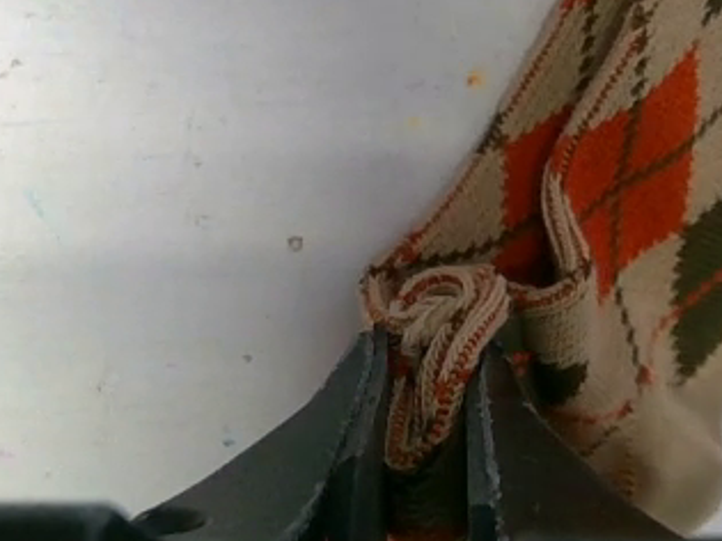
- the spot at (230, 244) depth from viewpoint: 15.8 cm
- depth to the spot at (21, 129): 14.3 cm
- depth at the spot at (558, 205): 16.1 cm
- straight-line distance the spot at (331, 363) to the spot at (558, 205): 5.2 cm
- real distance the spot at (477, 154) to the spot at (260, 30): 4.5 cm
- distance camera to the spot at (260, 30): 14.7 cm
